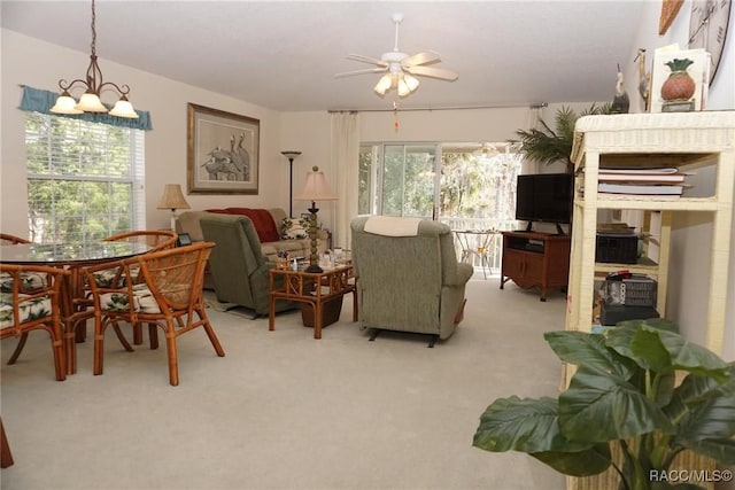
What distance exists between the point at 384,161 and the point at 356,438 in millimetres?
5901

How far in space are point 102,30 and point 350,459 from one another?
3.96 m

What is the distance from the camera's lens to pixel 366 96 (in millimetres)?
6770

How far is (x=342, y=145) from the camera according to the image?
771cm

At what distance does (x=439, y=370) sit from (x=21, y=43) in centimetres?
435

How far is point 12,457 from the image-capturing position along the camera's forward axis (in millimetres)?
2047

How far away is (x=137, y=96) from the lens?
5.35 metres

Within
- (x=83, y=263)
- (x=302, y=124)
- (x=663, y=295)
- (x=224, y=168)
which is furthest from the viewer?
(x=302, y=124)

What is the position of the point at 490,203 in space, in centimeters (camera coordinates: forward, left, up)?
(838, -207, 69)

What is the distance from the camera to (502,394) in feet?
9.44

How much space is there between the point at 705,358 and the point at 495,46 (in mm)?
3954

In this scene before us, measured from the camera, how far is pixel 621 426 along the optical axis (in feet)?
3.01

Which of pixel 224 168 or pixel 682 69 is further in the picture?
pixel 224 168

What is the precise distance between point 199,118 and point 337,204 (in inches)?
96.6

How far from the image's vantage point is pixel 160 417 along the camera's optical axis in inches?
98.1

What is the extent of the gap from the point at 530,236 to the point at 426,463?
4.33m

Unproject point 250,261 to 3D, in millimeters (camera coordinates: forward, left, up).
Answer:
(4250, 990, -137)

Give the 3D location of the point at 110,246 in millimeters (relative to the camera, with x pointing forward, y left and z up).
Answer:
(3527, 1810, -8)

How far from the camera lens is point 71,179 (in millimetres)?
4820

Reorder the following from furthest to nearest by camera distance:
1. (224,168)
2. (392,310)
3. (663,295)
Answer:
(224,168) > (392,310) > (663,295)

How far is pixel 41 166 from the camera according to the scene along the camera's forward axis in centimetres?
452

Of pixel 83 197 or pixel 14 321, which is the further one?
pixel 83 197

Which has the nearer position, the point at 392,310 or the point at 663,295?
the point at 663,295
